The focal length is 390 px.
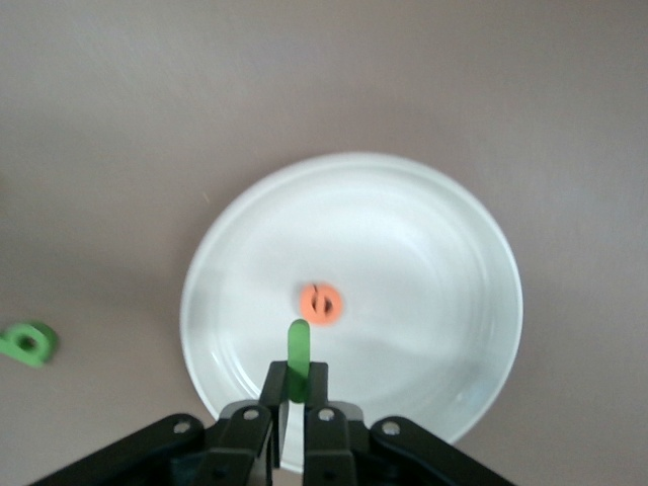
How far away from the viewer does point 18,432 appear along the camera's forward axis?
25.1cm

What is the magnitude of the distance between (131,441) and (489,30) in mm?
259

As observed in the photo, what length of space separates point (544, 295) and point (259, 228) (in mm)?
191

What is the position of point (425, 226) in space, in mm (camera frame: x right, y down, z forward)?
(59, -11, 233)

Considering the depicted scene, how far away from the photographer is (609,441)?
0.925 ft

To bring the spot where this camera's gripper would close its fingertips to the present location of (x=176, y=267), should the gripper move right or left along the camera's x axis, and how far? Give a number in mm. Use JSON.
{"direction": "left", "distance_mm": 80}

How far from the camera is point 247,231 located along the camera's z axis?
22.1cm

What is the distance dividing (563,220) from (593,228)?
22mm

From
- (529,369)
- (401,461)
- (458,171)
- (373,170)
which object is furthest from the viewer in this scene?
(529,369)

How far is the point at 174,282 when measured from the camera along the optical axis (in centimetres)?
23.9

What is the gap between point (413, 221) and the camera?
23.2 cm

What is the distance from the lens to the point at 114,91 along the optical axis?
21.6 cm

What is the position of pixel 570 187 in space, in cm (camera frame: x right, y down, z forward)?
(15.4, -3.6, 24.5)

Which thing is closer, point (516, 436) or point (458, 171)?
point (458, 171)

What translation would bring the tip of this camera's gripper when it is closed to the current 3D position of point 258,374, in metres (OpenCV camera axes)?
(-0.032, 0.022, 0.084)

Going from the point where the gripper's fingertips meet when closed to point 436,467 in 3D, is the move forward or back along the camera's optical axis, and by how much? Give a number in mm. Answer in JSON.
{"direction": "back", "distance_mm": 70}

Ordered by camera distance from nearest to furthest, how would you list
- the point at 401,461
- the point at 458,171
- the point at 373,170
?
the point at 401,461
the point at 373,170
the point at 458,171

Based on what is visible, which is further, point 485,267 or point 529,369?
point 529,369

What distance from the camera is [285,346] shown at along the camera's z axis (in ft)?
0.807

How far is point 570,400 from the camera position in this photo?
27.4cm

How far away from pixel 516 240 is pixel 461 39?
0.414 feet

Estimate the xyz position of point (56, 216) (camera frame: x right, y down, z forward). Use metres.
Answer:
(-0.158, -0.017, 0.227)

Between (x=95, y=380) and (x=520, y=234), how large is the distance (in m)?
0.287

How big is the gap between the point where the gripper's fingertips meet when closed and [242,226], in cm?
9.5

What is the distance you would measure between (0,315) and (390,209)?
244 millimetres

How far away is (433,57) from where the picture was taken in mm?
225
